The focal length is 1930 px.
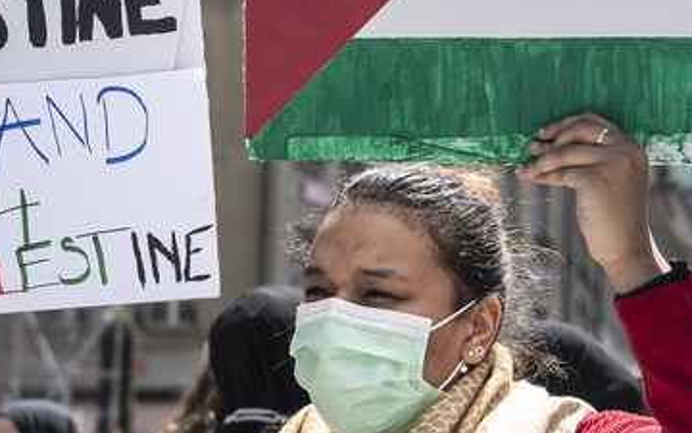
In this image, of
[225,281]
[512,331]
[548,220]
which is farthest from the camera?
[548,220]

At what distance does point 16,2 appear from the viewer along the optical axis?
2.87m

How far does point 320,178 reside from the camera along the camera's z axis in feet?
103

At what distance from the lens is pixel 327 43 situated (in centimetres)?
262

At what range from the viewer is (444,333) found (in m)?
2.63

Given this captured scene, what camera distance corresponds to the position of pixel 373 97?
8.62ft

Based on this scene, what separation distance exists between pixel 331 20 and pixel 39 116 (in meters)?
0.50

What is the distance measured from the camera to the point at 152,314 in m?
31.5

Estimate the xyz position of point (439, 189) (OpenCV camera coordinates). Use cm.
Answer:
(13, -4, 269)

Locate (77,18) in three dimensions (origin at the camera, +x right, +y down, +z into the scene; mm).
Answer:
(-400, -296, 2871)

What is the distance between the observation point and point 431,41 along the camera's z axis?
261 centimetres

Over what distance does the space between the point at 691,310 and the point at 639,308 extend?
0.06 m

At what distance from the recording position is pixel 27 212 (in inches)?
110

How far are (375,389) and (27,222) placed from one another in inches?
23.5

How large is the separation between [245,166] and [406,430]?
28416mm

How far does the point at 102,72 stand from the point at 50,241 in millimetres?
268

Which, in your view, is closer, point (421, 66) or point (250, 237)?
point (421, 66)

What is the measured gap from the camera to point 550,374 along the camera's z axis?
3746mm

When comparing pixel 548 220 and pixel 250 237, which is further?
pixel 548 220

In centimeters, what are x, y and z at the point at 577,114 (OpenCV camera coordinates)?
(30, -13, 253)

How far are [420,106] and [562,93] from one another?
0.64 feet

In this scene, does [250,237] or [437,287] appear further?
[250,237]

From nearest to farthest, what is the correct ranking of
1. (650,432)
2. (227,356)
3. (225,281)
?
1. (650,432)
2. (227,356)
3. (225,281)
